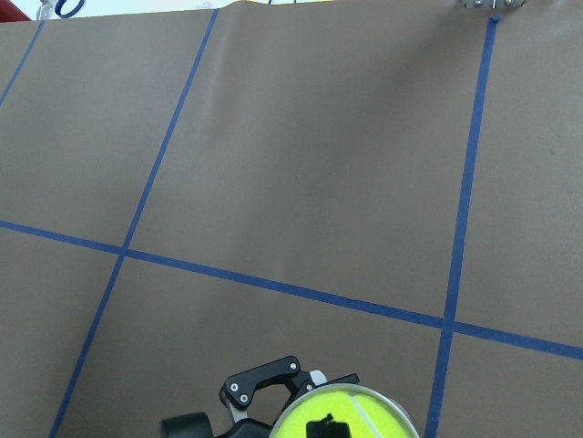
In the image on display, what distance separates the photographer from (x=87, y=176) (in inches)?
24.35

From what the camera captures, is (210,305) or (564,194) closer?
(564,194)

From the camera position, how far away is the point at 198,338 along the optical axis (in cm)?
47.0

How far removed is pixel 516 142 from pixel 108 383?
20.57 inches

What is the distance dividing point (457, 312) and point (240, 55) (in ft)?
1.470

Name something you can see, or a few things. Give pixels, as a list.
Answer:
- ball [364, 416]

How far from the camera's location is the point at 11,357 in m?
0.547

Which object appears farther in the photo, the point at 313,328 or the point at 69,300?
the point at 69,300

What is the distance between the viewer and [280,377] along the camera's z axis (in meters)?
0.318

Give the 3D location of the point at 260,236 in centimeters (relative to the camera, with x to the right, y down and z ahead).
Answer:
(-3.6, 2.2, 49.0)

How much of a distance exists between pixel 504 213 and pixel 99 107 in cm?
59.5

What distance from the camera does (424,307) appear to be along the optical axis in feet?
1.328

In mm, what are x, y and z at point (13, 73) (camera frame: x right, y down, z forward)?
(-518, -268, 778)

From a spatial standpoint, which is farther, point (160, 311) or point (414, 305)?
point (160, 311)

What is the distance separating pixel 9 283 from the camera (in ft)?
1.951

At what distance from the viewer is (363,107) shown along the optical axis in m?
0.506

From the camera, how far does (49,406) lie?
50.2 centimetres

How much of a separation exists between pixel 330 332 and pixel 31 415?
15.11 inches
